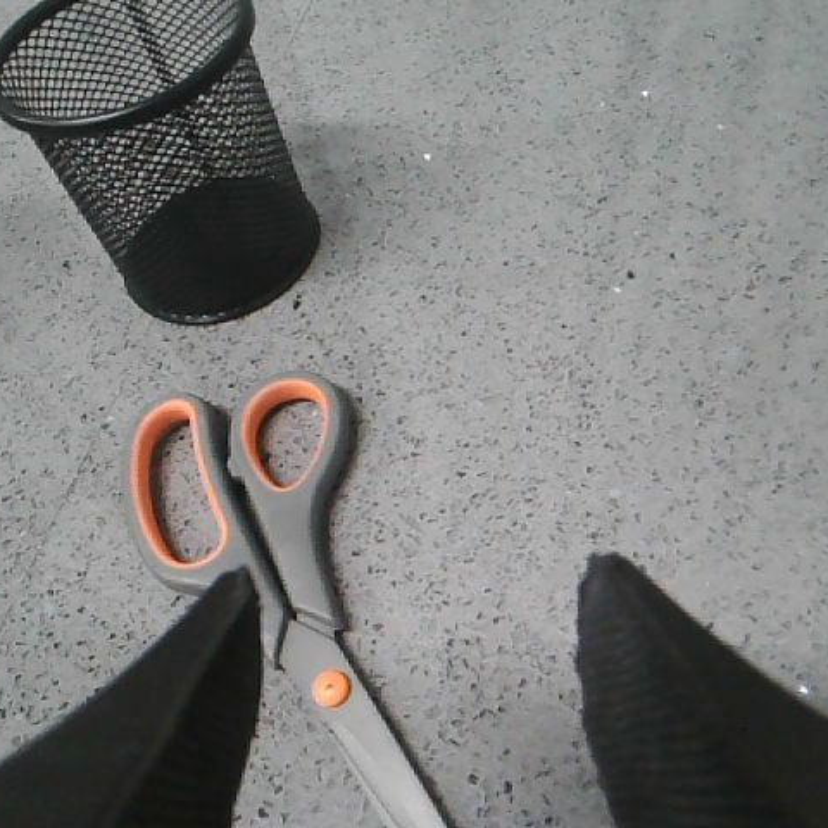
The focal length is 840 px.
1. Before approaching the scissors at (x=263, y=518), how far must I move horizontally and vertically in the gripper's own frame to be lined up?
Move 49 millimetres left and 56 millimetres down.
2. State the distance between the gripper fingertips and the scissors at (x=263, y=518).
153 millimetres, roughly.
